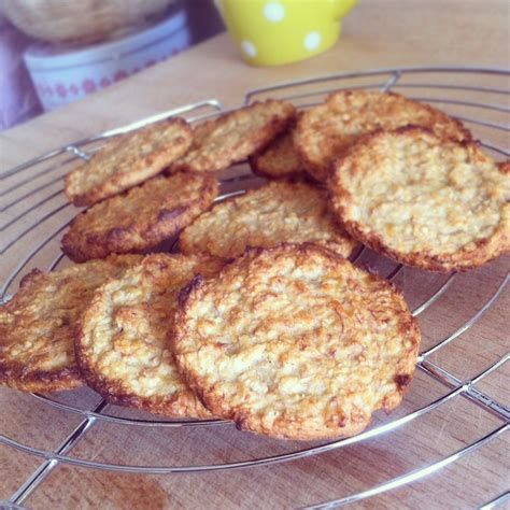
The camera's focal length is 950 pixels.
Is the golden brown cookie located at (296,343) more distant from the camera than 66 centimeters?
Nope

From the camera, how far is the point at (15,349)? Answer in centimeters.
Around 33.8 centimeters

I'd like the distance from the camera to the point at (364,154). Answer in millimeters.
Around 382 millimeters

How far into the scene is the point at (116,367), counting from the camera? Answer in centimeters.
Around 31.2 centimeters

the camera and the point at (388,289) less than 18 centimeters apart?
Nope

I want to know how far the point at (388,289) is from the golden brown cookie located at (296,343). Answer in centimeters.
Around 4.4 centimeters

